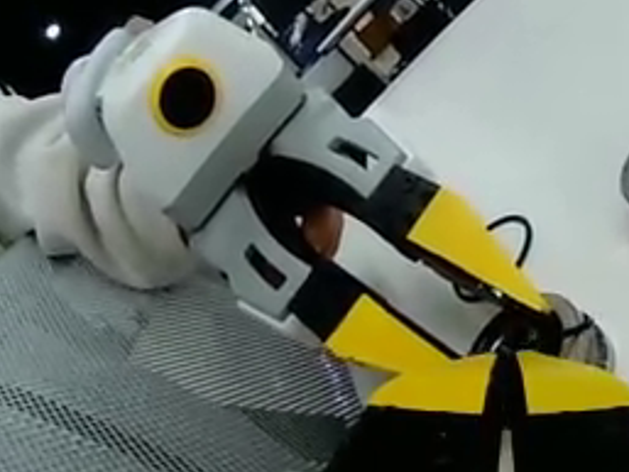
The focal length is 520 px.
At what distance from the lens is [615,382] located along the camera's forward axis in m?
0.08

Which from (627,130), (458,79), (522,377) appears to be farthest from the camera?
(458,79)

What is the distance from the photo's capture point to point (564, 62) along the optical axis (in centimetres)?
27.3

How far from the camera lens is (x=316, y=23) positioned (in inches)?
148.45

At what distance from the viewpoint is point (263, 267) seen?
179mm

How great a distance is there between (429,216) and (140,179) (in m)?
0.09

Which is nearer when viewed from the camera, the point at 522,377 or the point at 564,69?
the point at 522,377

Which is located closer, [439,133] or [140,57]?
[140,57]

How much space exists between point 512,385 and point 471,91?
325mm

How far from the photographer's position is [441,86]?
45.7 centimetres

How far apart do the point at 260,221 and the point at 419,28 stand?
12.381ft

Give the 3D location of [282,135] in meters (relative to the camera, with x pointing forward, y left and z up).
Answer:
(0.178, 0.011, 0.034)

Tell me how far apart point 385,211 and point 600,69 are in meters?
0.16

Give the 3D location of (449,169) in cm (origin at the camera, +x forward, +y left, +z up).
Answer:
(31.2, -8.4, 4.1)

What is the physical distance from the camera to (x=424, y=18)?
3461 millimetres

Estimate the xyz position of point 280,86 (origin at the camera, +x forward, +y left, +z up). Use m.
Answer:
(0.163, 0.012, 0.047)

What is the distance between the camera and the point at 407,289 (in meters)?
0.26

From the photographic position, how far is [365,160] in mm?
175

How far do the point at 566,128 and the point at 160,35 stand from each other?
0.19 meters

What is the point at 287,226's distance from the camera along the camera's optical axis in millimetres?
189

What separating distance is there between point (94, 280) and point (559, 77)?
0.32m

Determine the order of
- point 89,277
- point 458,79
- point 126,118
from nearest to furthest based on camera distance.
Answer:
point 126,118, point 89,277, point 458,79

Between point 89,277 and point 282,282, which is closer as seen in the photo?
point 282,282
